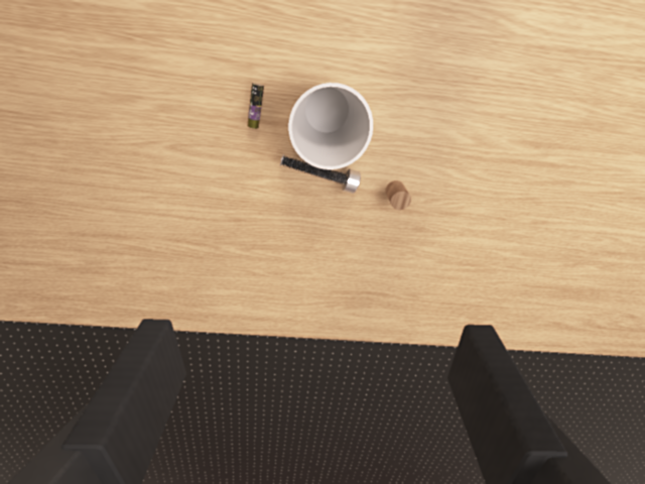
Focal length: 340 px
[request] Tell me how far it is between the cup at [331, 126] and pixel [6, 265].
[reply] 0.543 m.
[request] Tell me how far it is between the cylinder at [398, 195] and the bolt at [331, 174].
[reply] 0.092 m.
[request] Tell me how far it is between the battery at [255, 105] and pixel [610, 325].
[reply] 0.745 m.
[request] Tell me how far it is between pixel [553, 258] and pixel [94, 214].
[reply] 0.712 m.
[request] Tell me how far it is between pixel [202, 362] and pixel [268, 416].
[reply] 0.620 m.
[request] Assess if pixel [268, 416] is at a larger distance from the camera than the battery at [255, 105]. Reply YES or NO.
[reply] YES.
